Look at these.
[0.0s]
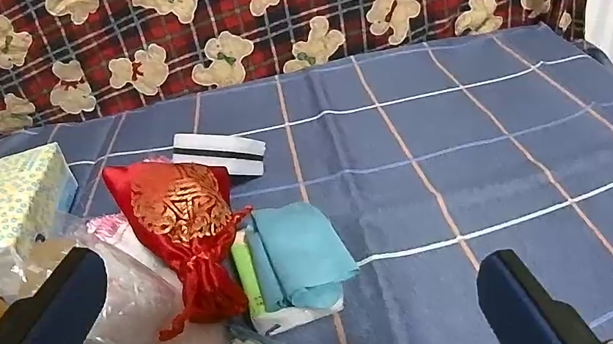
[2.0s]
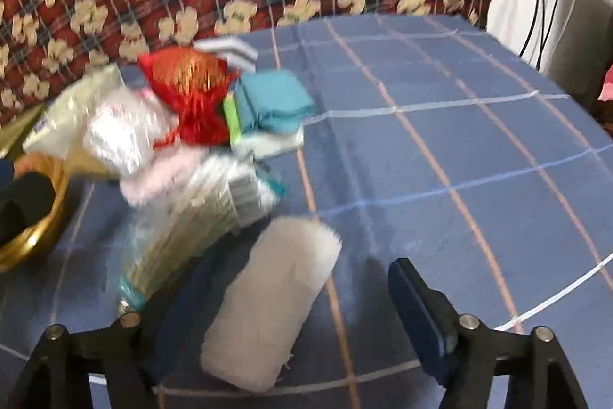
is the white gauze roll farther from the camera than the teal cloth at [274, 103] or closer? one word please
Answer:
closer
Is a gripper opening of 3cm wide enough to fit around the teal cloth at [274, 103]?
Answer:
no
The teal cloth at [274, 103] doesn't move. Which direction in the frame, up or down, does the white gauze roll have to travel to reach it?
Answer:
up
